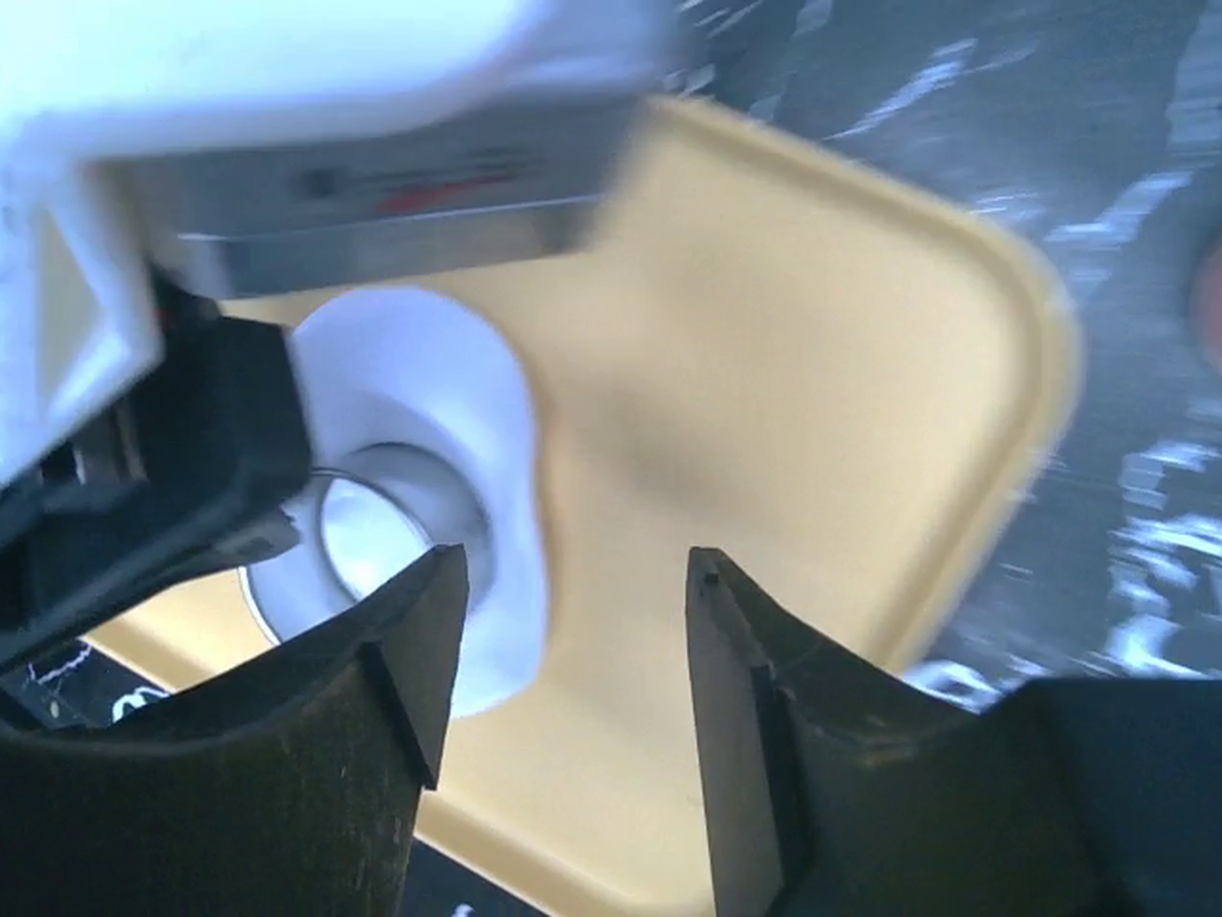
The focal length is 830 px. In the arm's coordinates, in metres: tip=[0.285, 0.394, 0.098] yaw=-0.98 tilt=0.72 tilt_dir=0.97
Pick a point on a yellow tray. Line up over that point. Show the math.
Yellow tray: at (795, 348)
Where the gripper would land: (660, 483)
Gap right in the image ≈ 0.032 m
Gap up in the image ≈ 0.035 m
Image right, in the arm's axes = (cos(yaw), sin(yaw)) = (cos(-0.98), sin(-0.98)) = (0.557, -0.830)
Image up, in the arm's axes = (-sin(yaw), cos(yaw)) = (0.830, 0.557)
Move = gap right × image right + gap up × image up = 0.032 × (0.557, -0.830) + 0.035 × (0.830, 0.557) = (0.047, -0.007) m
New position = tip + move = (0.285, 0.394) + (0.047, -0.007) = (0.332, 0.387) m
Distance to move = √(0.047² + (-0.007)²) = 0.048 m
Lined up to begin with (within 0.02 m)? 0.048 ≥ 0.02, so no
